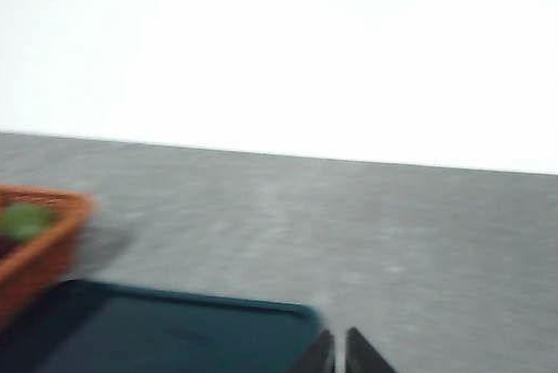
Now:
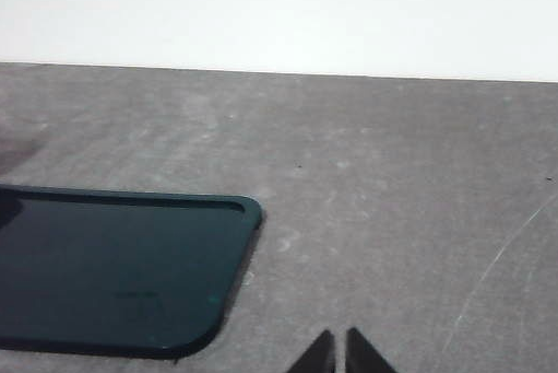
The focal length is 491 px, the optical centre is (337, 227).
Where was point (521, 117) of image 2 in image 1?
out of view
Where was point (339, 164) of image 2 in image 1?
[392, 269]
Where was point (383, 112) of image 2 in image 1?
[435, 208]
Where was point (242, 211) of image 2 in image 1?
[302, 321]
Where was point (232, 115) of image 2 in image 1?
[298, 208]
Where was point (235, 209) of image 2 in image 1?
[296, 318]
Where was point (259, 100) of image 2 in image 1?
[321, 190]
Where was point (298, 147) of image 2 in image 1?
[356, 247]
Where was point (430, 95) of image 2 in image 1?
[480, 190]
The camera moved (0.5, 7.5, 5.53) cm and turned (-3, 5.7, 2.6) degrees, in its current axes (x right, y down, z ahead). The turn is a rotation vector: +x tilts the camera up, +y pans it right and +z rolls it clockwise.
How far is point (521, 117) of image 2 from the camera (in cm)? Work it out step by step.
In image 1: out of view, so can't triangulate
Estimated depth ~ 56.4 cm
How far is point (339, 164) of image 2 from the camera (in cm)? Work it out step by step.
In image 1: (392, 269)
Lens distortion: small
Corrected for the turn = (392, 269) rotated by (3, -5.7, -2.6) degrees = (344, 242)
Disparity in y = 242 - 164 = 78 px
Pixels from centre = 242 - 227 = 15 px
Depth = (focal length * move down - pixels from centre * move ahead) / disparity = (491 * 7.5 - 15 * 5.53) / 78 = (3682.5 - 82.95) / 78 = 3599.55 / 78 = 46.1 cm
